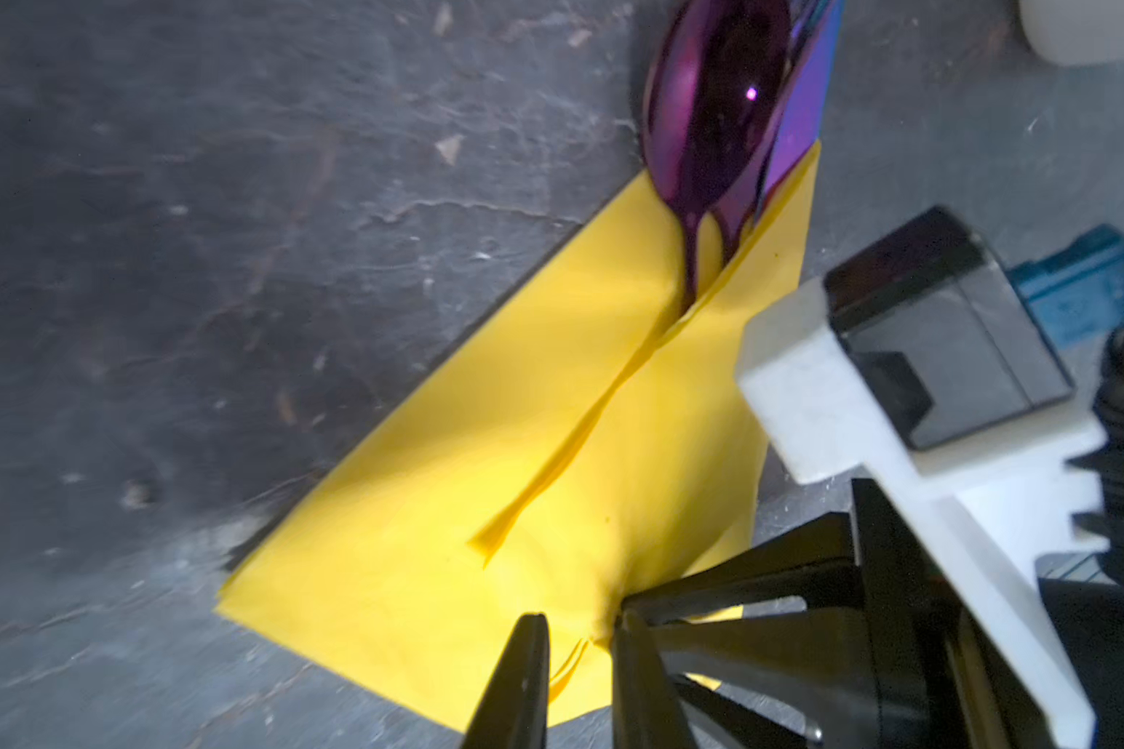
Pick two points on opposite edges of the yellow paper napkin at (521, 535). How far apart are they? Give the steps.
Real size ≈ 17.6 cm
Endpoints: (369, 688), (801, 256)
Size in the image = √((801 - 369)² + (688 - 256)²) = 611 px
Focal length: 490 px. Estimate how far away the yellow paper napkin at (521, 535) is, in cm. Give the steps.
Distance = focal length × real size / size in the image = 490 × 17.6 / 611 = 14.1 cm
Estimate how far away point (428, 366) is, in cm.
12.2
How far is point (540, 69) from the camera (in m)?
0.118
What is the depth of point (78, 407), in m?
0.093
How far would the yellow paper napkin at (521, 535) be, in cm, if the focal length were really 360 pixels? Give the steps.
Distance = focal length × real size / size in the image = 360 × 17.6 / 611 = 10.4 cm
